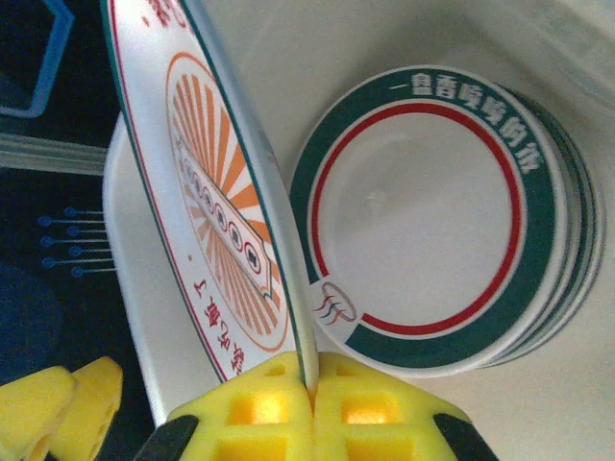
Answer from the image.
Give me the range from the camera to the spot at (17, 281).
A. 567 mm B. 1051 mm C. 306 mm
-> A.
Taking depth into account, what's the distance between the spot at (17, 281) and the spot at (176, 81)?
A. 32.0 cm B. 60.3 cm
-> B.
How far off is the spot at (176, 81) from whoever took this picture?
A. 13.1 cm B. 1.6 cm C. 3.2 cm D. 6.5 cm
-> A.
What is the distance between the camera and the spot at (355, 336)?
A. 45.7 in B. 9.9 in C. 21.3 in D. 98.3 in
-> B.
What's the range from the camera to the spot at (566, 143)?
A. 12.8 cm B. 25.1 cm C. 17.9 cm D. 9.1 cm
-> C.
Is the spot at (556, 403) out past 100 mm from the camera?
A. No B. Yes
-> B.
